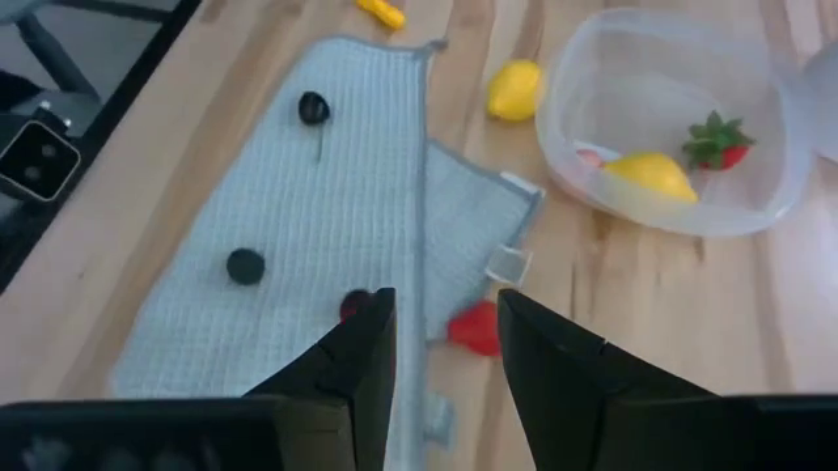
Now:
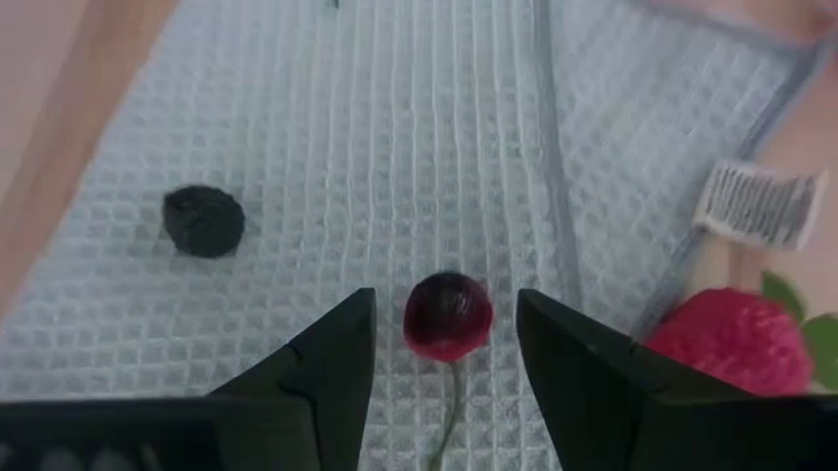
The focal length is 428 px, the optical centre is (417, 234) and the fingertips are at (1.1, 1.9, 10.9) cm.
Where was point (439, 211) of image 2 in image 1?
[362, 265]
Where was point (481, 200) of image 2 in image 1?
[382, 261]
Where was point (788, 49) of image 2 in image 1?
[529, 194]
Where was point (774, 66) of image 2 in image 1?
[523, 201]
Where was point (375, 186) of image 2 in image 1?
[331, 252]
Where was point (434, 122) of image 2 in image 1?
[363, 222]
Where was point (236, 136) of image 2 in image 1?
[263, 226]
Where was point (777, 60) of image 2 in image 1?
[524, 199]
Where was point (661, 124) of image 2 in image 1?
[474, 227]
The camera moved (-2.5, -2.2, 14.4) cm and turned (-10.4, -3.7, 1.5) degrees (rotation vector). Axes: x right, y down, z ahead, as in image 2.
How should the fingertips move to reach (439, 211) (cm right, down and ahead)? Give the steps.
Match in image 1: (362, 265)
Lens distortion: small
Without the rotation = (362, 265) rotated by (10.4, 3.7, -1.5) degrees = (390, 188)
Shift in x = 390 − 439 = -49 px
Pixels from centre = 390 − 417 = -27 px
Depth = (focal length × move right − pixels from centre × move ahead) / shift = (428 × (-2.5) − (-27) × 14.4) / (-49) = (-1070 − (-388.8)) / (-49) = -681.2 / (-49) = 13.9 cm
Right of the camera = (x − centre x) × depth / focal length = (439 − 417) × 13.9 / 428 = 0.7 cm
Down from the camera = (y − centre y) × depth / focal length = (211 − 234) × 13.9 / 428 = -0.7 cm
Offset = (right, down, depth) − fingertips = (0.7, -0.7, 13.9) − (1.1, 1.9, 10.9) = (-0.4, -2.6, 3.0) cm
Between the fingers? no
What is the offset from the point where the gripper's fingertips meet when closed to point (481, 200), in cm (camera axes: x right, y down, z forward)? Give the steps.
Match in image 1: (382, 261)
Lens distortion: small
Without the rotation = (382, 261) rotated by (10.4, 3.7, -1.5) degrees = (409, 184)
Shift in x = 409 − 481 = -72 px
Pixels from centre = 409 − 417 = -8 px
Depth = (focal length × move right − pixels from centre × move ahead) / shift = (428 × (-2.5) − (-8) × 14.4) / (-72) = (-1070 − (-115.2)) / (-72) = -954.8 / (-72) = 13.3 cm
Right of the camera = (x − centre x) × depth / focal length = (481 − 417) × 13.3 / 428 = 2.0 cm
Down from the camera = (y − centre y) × depth / focal length = (200 − 234) × 13.3 / 428 = -1.1 cm
Offset = (right, down, depth) − fingertips = (2.0, -1.1, 13.3) − (1.1, 1.9, 10.9) = (0.9, -3.0, 2.4) cm
Between the fingers? no
